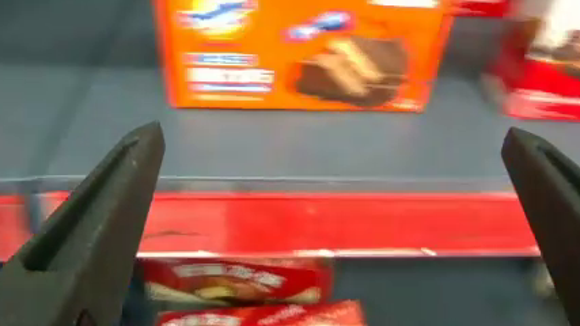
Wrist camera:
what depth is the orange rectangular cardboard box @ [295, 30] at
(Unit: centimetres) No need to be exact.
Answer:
About 29 cm from the camera.
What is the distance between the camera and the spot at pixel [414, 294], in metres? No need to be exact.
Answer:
I'd estimate 0.72 m.
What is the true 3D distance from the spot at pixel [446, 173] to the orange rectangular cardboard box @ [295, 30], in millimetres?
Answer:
136 mm
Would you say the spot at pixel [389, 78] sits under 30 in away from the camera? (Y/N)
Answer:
Y
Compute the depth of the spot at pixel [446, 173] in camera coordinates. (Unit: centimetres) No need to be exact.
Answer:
The depth is 29 cm.
